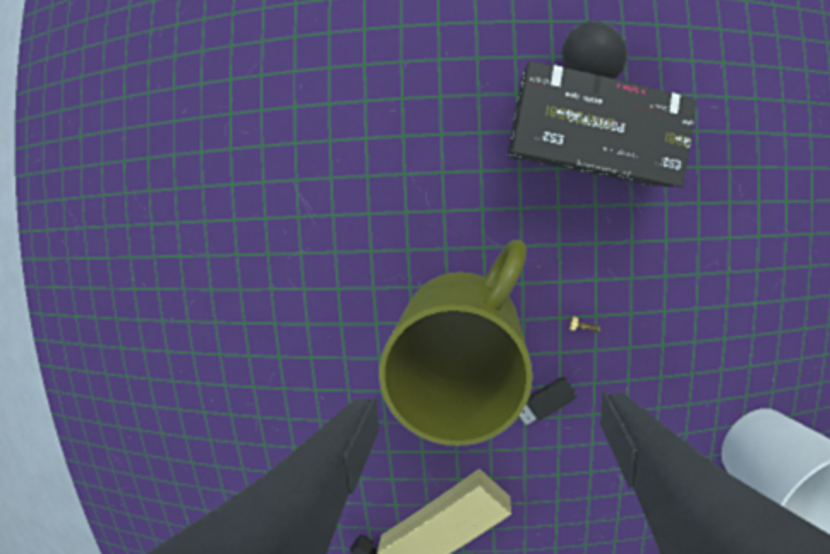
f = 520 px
1. Estimate the sideways and vertical offset of the cup at pixel x=794, y=457 from the gripper's line of sight. I need it in cm.
The offset is 20.5 cm to the right and 10.9 cm down.
2. Are you pointing at the mug at pixel x=460, y=355 closely enough that the miss is under 2.9 cm? Return a boolean.
false
3. how far till the fingertips are even with the mug at pixel x=460, y=355
I need it in cm.
Roughly 20.2 cm ahead of the tips.
4. Please state the horizontal and vertical adjustment that aligns the gripper's axis with the block at pixel x=445, y=523. I need it in cm.
3.1 cm to the left and 18.5 cm down, roughly.
5. Which is closer to your fingertips, the box at pixel x=601, y=126 or the bolt at pixel x=369, y=549?
The box, it's closer.
6. TCP to the ball, side/vertical/depth components in cm?
It needs 6.6 cm to the right, 14.8 cm up and 16.6 cm forward.
